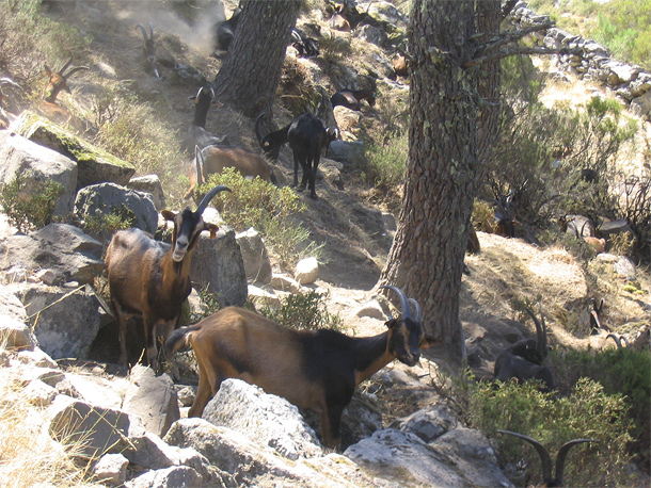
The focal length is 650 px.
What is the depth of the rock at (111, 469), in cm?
297.3
